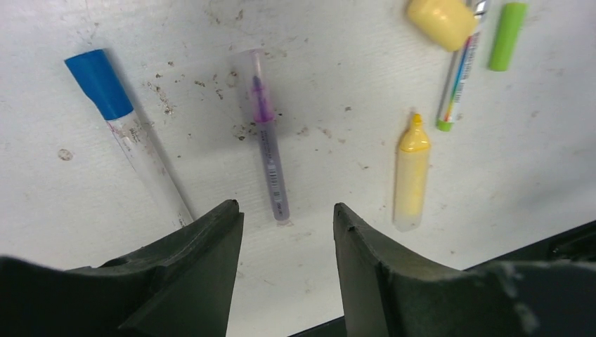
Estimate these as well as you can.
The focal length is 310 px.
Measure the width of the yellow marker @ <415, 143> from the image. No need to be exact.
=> 0.02m
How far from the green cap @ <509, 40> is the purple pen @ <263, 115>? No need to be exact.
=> 0.17m
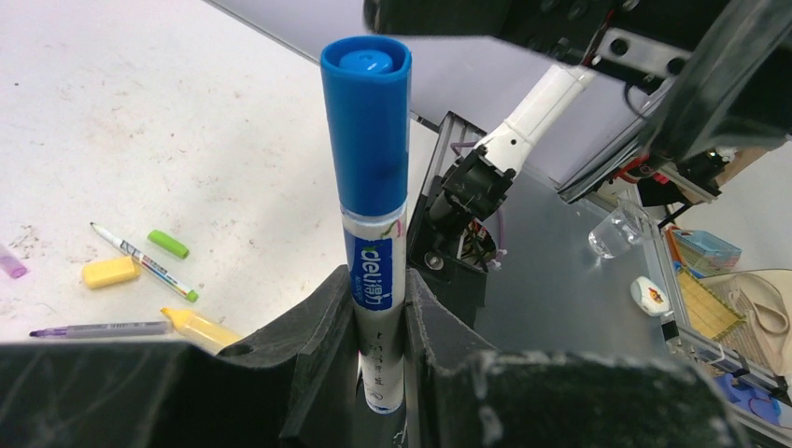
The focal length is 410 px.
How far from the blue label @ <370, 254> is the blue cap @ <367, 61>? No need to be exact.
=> 0.04m
